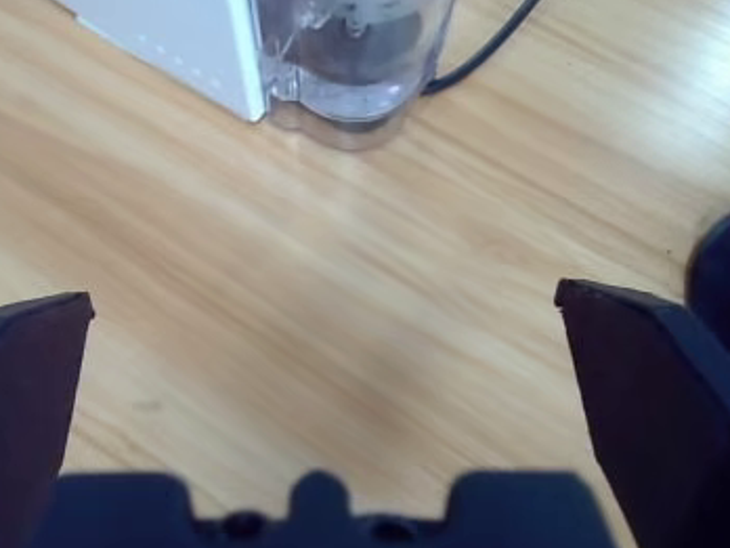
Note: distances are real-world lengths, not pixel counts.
Prompt: What's the length of the vector from pixel (22,250) to pixel (219,278)? Reply in plain English.
Response: The distance is about 10 centimetres.

Prompt: Tell me the distance from the camera to pixel (395,211). Reply in plain English.
Response: The depth is 33 centimetres.

Prompt: Find the distance between pixel (22,250) and the camera. Reply in plain English.
Response: I'd estimate 31 centimetres.

Prompt: Give me the range from the camera to pixel (424,240). Reply in plain English.
Response: 32 centimetres, roughly.

